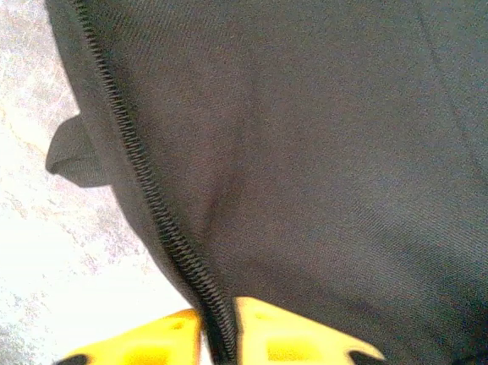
[request] Do I correct left or right to get aligned with the zipper @ 150,201?
[reply] left
[request] Find the distance between the zipper @ 150,201 and the camera. Report lengths in cm. Round it. Just the number.
[reply] 8
[request] Vertically, in the tool's frame, how far is it from the tool tip's line to the zipper @ 150,201 (cm)? Round it.
[reply] 3 up
